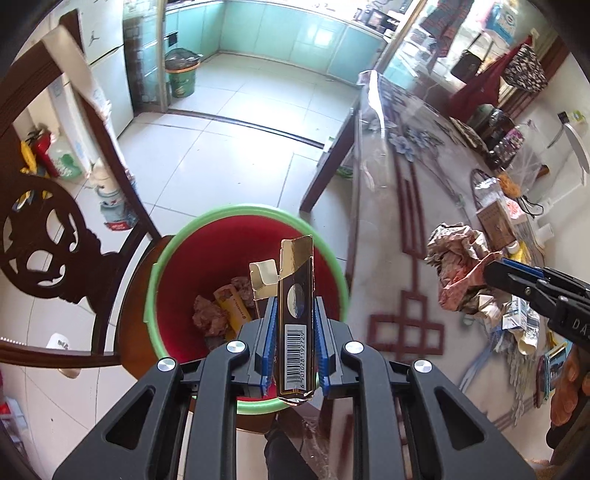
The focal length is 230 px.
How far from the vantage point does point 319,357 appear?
83 millimetres

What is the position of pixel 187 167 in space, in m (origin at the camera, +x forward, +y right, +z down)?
(1.058, -0.580, -0.432)

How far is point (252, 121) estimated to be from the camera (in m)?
1.32

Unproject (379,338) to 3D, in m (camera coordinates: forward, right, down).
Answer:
(0.190, 0.079, 0.084)

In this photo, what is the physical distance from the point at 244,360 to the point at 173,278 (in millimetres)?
236

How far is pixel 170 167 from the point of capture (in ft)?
3.39

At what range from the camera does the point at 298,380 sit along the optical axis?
93 millimetres

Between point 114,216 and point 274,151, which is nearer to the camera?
point 114,216

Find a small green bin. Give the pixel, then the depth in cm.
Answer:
(181, 76), 111.4 cm

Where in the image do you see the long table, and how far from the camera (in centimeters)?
[391,229], 24.3 centimeters

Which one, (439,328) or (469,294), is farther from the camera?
(439,328)

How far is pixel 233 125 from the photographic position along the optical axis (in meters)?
1.27

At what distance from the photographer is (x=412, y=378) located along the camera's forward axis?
62mm

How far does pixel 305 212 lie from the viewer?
1120mm

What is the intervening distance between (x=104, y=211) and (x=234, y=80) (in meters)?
1.82

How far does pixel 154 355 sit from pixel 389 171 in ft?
1.84

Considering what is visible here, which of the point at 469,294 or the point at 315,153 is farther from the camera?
the point at 315,153

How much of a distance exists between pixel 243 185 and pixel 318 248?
0.92 m

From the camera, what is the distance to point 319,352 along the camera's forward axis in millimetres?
84

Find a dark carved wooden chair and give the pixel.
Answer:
(48, 243)
